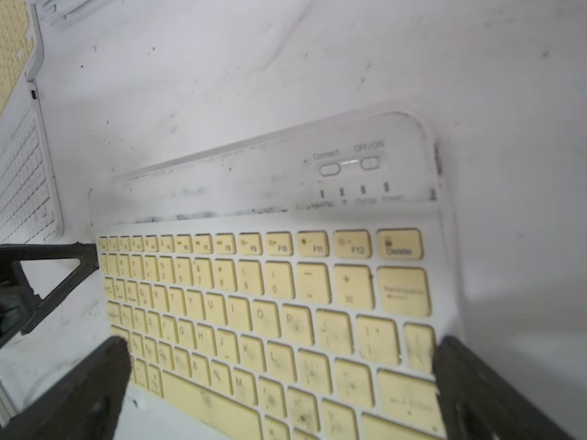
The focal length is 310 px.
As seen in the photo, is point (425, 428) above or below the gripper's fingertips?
Below.
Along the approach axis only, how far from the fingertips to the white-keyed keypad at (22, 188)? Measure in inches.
9.8 inches.
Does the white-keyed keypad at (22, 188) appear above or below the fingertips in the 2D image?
Above.
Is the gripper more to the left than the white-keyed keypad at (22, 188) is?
No.
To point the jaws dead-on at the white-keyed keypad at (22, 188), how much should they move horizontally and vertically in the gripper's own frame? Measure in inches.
11.5 inches to the left, then 3.1 inches down.
